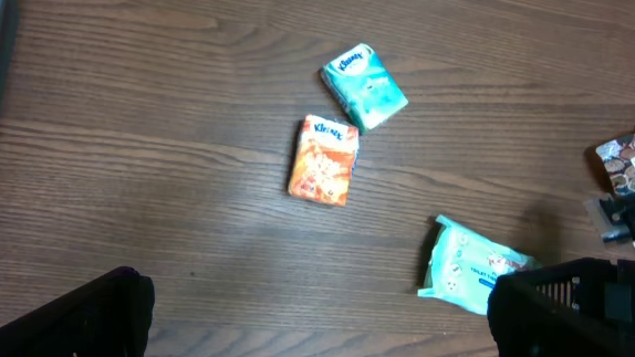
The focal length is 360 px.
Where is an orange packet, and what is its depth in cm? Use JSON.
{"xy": [328, 147], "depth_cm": 31.9}
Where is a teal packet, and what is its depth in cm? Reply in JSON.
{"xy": [469, 261], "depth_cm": 34.4}
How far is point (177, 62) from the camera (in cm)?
32.9
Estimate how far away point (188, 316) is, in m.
0.305
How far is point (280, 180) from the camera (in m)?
0.336
